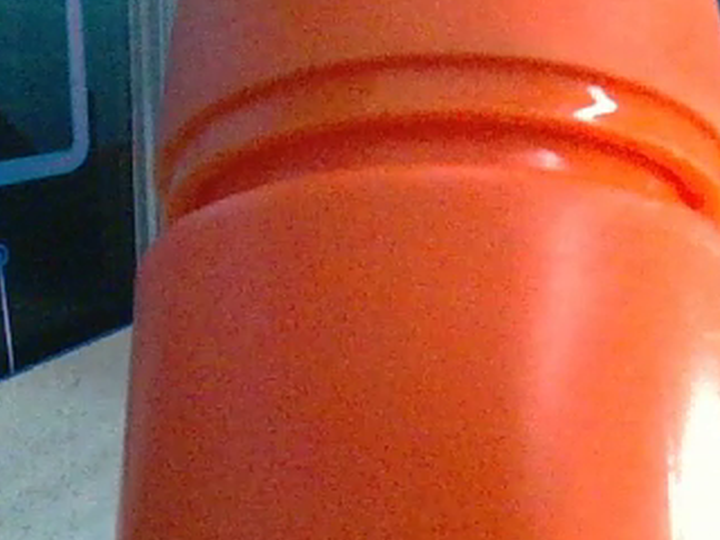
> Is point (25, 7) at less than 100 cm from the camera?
Yes
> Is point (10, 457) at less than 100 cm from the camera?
Yes
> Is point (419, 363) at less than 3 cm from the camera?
No
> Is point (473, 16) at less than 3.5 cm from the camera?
No
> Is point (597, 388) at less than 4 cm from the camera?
No
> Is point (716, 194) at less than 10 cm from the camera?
Yes
